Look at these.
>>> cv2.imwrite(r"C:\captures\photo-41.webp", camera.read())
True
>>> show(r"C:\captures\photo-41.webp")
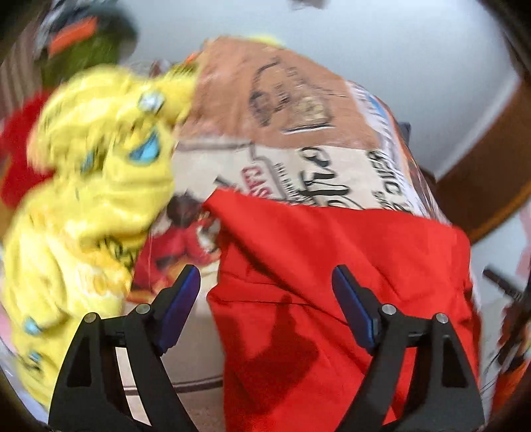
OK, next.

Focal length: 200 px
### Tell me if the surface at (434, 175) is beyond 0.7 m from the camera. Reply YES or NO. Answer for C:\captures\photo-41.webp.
YES

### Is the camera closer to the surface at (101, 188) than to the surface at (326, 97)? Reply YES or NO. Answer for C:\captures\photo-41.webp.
YES

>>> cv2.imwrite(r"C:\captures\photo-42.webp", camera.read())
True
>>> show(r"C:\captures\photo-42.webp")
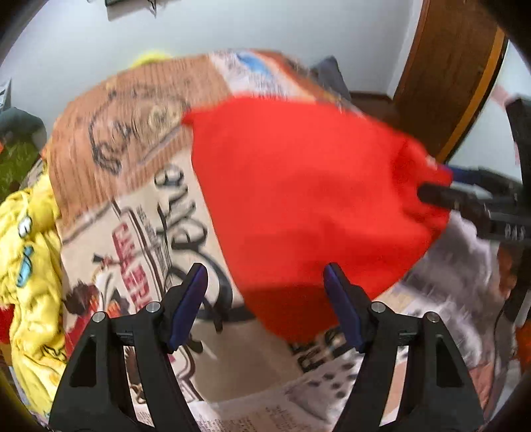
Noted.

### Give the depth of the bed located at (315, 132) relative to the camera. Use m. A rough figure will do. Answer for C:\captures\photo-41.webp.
0.39 m

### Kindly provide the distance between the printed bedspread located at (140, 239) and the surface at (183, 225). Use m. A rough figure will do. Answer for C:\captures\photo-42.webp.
0.10 m

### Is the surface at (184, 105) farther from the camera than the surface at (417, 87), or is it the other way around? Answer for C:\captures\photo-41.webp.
the surface at (417, 87)

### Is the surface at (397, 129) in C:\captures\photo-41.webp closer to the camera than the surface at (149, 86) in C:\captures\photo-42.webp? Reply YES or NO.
NO

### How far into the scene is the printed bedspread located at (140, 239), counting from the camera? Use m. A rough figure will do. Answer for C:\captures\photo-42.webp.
0.25 m

